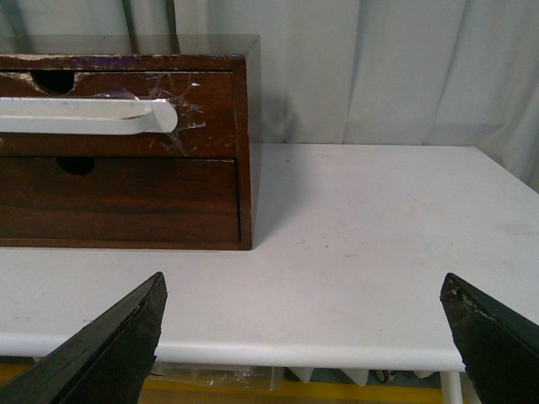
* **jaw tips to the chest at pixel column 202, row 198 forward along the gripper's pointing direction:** 23.4 cm
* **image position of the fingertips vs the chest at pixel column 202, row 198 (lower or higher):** Lower
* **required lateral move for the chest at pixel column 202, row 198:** Left
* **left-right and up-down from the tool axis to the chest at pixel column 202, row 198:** Left: 8.0 cm, down: 10.0 cm
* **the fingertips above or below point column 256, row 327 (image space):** Above
